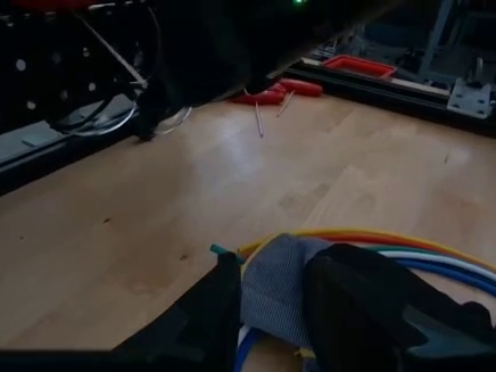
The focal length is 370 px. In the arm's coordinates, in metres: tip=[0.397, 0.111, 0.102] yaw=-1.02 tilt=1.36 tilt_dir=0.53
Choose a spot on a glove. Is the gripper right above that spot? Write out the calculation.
Glove: pixel (274, 283)
Spot straight below the gripper: below the picture
Offset right in the picture: about 0.015 m
Offset up in the picture: about 0.064 m
Picture right, in the arm's axes = (cos(yaw), sin(yaw)) = (cos(-1.02), sin(-1.02)) = (0.523, -0.852)
Picture up, in the arm's axes = (-sin(yaw), cos(yaw)) = (0.852, 0.523)
Move = offset right * picture right + offset up * picture up = 0.015 * (0.523, -0.852) + 0.064 * (0.852, 0.523) = (0.062, 0.021) m
Target = tip + move = (0.397, 0.111) + (0.062, 0.021) = (0.459, 0.132) m
Distance to move = sqrt(0.062^2 + 0.021^2) = 0.065 m
Lined up (within 0.02 m)? 0.065 >= 0.02, so no
